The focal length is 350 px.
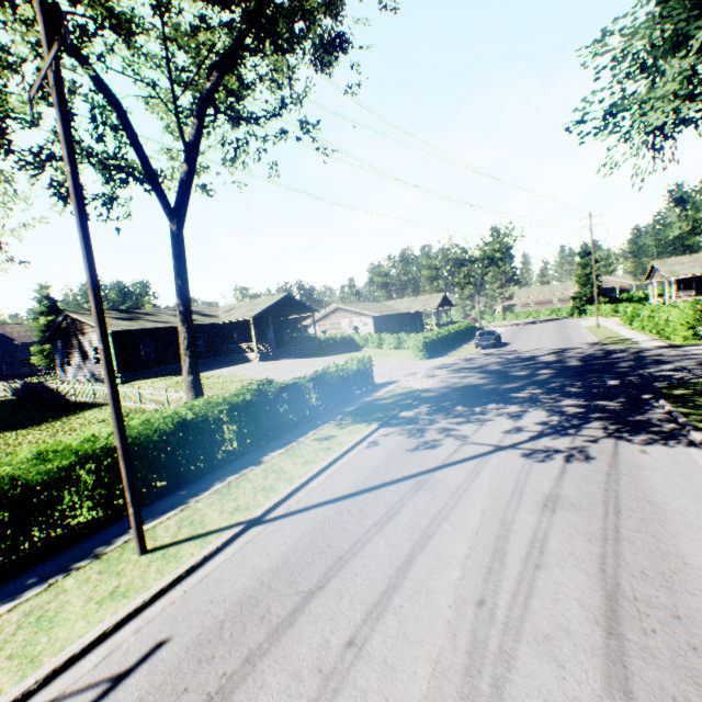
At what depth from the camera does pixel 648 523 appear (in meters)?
5.97

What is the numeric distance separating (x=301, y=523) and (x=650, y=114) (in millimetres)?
9338

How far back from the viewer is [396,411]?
14602 mm

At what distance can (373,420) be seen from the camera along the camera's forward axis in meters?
13.7

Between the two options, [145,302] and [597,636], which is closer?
[597,636]

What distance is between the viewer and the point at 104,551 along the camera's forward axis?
7.05 m

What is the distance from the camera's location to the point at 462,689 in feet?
12.3

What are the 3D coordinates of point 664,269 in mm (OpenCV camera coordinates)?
(35074, -9152, 39312)

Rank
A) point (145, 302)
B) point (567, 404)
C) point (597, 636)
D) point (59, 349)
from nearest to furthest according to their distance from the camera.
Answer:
point (597, 636), point (567, 404), point (59, 349), point (145, 302)

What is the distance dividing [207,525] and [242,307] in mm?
32280

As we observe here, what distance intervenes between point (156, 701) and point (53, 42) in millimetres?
9955

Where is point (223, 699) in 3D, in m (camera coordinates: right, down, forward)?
(-1.44, 3.93, 3.96)

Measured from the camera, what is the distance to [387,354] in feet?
111

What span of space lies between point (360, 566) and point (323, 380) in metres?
11.0

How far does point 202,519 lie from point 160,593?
2.08 meters

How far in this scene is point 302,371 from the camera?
27625mm

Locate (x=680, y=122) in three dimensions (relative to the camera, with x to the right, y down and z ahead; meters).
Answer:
(5.03, -3.49, 5.36)

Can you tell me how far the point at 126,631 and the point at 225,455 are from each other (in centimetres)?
614

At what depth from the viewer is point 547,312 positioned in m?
67.3

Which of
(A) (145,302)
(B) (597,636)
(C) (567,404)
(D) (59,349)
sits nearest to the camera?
(B) (597,636)

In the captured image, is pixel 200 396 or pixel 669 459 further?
pixel 200 396

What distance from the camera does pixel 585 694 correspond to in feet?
11.6
